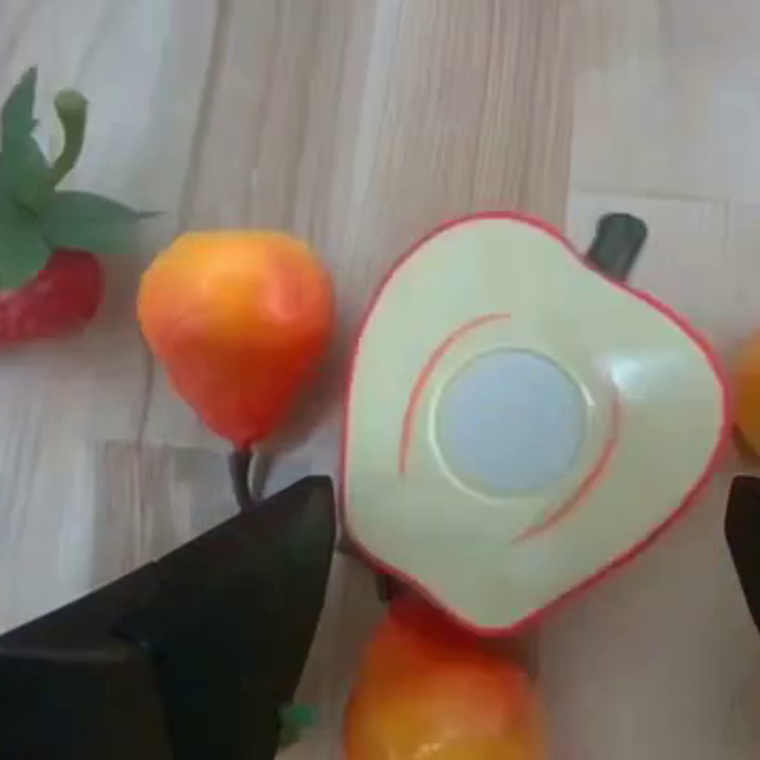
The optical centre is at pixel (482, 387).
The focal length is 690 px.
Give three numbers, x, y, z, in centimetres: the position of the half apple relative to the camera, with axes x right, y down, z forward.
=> (0.6, 0.4, 9.8)
